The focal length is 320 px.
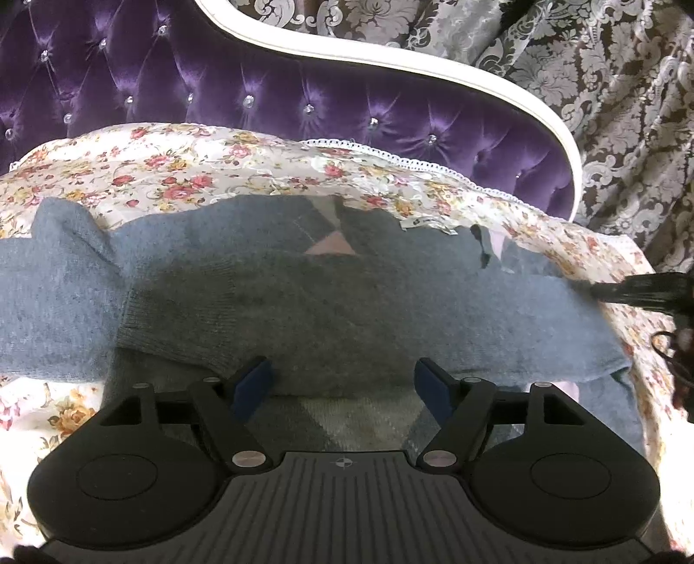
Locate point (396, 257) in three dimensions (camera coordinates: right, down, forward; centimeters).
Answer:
(4.0, -2.3, 24.0)

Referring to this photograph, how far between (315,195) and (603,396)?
303mm

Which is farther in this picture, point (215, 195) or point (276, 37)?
point (276, 37)

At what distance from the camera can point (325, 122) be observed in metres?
0.414

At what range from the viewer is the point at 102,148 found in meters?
0.272

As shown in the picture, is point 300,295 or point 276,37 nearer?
point 300,295

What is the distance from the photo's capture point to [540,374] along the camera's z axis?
7.39 inches

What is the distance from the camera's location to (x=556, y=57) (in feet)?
1.169

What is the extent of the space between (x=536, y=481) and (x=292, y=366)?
120mm

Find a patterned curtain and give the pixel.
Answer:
[607,87]

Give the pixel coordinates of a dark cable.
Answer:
[668,347]

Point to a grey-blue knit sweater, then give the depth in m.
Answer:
[347, 295], 0.195 m

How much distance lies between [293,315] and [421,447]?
0.313ft

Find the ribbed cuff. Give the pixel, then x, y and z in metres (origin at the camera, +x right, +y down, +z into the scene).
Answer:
(130, 330), at (-0.104, 0.020, 0.132)

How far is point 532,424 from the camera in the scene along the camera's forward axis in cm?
6.7

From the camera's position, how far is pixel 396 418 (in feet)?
0.472

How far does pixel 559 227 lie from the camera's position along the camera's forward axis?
446mm

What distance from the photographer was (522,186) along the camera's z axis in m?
0.484

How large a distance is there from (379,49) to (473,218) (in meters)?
0.285

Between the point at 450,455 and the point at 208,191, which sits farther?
the point at 208,191

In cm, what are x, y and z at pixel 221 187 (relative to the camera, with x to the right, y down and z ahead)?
(-10.9, -9.0, 26.5)
